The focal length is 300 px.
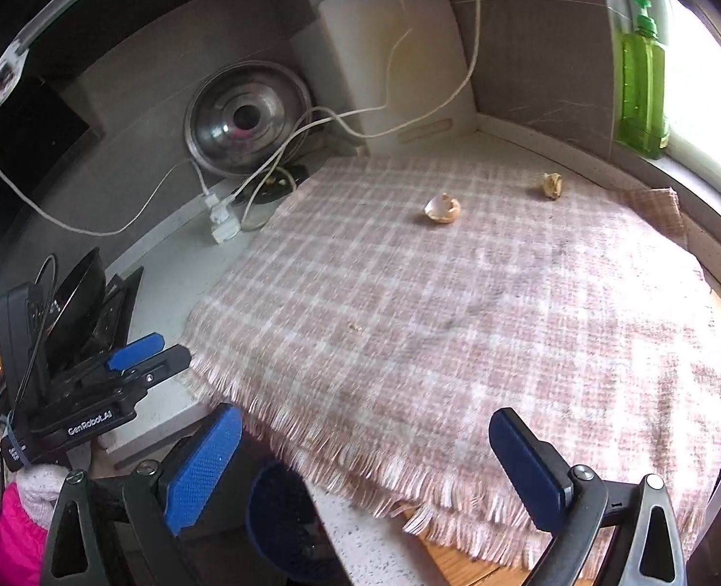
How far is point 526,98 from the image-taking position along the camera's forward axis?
16.52 inches

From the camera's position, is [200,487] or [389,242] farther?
[389,242]

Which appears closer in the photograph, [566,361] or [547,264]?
[566,361]

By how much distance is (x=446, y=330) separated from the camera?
26.3 centimetres

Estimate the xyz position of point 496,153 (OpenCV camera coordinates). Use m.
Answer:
(0.256, -0.272, 0.490)

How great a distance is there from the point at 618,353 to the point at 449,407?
16.3 cm

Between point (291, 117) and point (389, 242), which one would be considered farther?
point (291, 117)

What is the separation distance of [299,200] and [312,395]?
0.367 m

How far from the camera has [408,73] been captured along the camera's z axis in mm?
456

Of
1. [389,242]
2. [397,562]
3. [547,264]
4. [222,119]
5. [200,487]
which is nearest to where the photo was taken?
[200,487]

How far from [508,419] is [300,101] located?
0.737 metres

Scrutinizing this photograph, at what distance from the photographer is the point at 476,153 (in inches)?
19.56

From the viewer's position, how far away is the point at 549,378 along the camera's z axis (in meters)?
0.198

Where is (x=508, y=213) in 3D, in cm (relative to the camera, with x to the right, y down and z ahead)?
(19.4, -10.8, 35.4)

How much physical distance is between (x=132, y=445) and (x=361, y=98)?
667 millimetres

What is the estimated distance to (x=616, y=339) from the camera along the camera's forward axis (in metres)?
0.193

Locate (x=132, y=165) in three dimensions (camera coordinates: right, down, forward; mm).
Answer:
(-558, -328, 536)

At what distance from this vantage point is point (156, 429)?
0.987 ft

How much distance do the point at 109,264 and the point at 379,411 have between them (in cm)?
84.7

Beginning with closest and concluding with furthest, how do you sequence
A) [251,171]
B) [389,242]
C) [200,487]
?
[200,487] → [389,242] → [251,171]

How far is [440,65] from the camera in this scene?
46.5cm

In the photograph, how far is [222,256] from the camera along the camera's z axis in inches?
19.65

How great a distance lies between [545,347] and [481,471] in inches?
4.59
